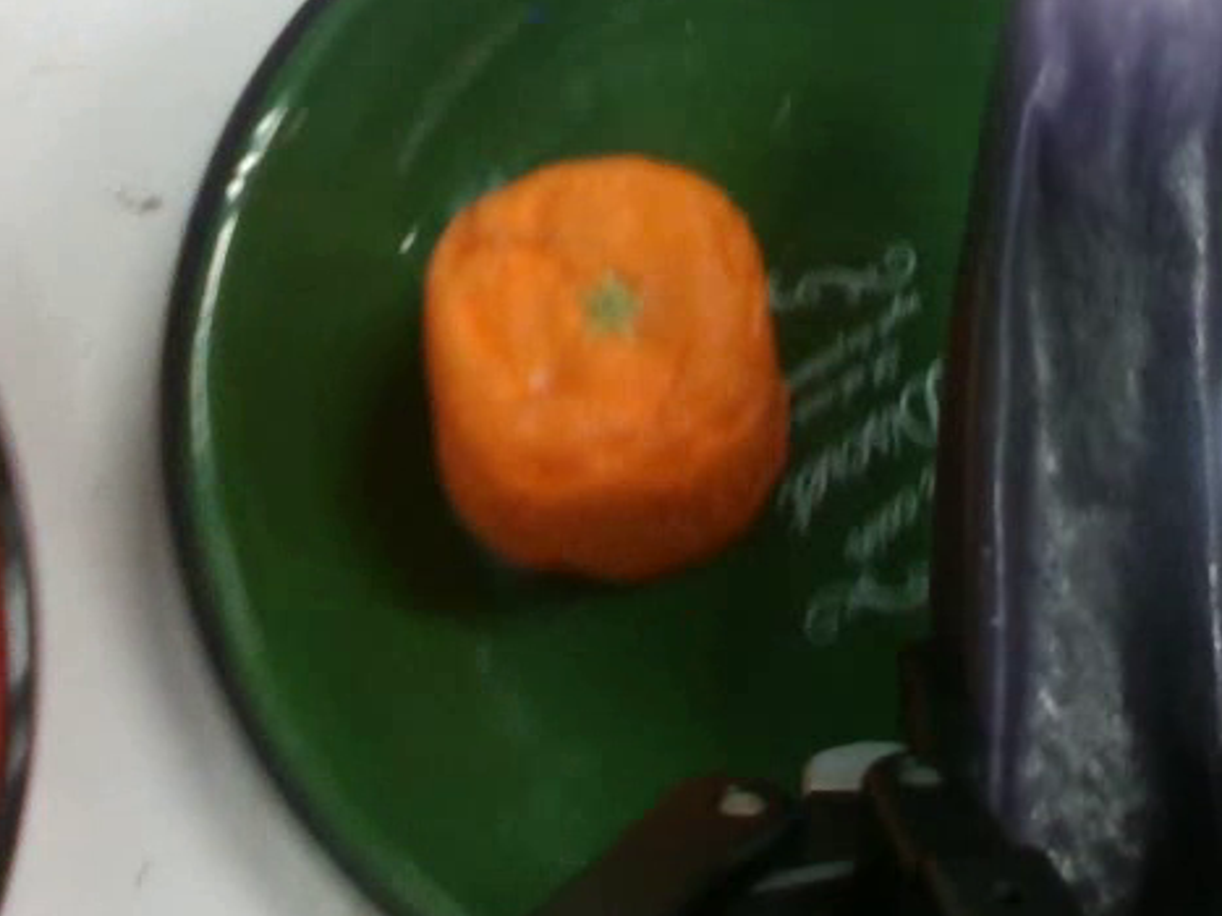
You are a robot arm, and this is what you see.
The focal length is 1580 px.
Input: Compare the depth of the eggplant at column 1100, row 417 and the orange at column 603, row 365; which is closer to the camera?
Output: The eggplant
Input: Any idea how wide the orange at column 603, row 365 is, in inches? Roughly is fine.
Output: 2 inches
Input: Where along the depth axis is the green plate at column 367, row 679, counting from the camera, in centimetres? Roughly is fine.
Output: 24 centimetres
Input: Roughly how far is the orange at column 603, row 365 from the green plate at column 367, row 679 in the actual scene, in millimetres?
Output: 65 millimetres
